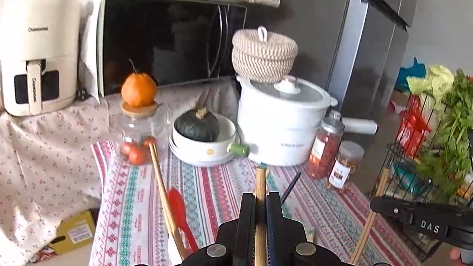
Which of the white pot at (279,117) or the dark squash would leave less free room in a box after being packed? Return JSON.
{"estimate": "the white pot"}
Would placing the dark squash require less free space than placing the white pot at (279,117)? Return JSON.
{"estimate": "yes"}
